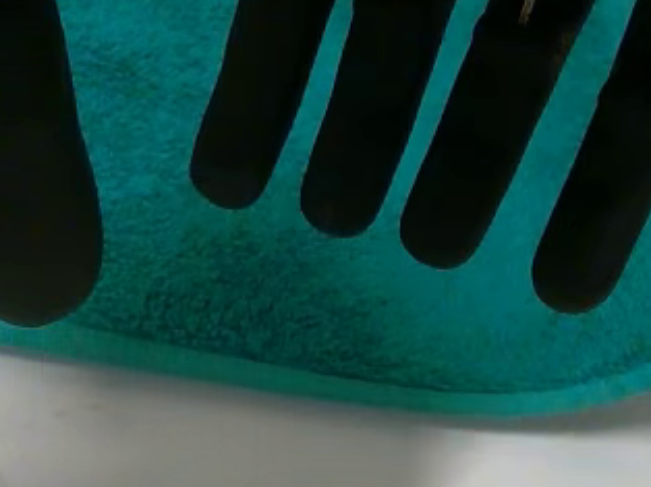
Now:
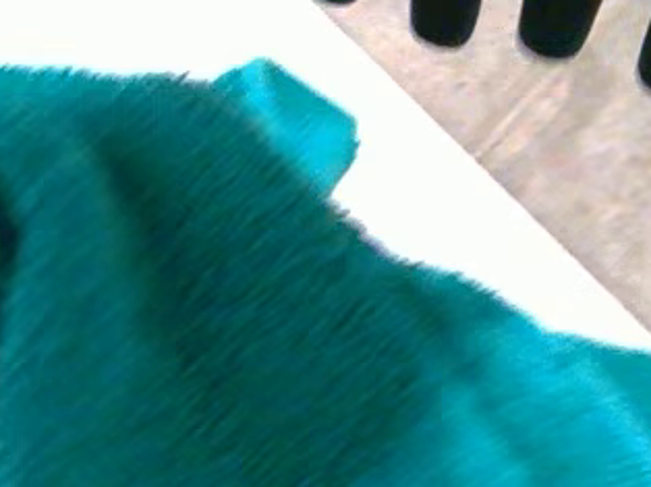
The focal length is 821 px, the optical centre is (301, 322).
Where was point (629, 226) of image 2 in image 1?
out of view
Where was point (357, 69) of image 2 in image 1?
out of view
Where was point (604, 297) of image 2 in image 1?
out of view
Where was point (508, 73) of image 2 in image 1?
out of view
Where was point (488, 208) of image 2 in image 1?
out of view
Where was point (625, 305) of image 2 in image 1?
out of view
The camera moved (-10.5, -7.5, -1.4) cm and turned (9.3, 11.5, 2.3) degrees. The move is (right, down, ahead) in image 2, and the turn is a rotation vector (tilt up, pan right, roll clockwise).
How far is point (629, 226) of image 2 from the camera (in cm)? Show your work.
Match in image 1: out of view, so can't triangulate
Depth: about 61.8 cm
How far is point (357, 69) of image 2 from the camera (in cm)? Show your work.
Match in image 1: out of view, so can't triangulate
Depth: about 65.5 cm
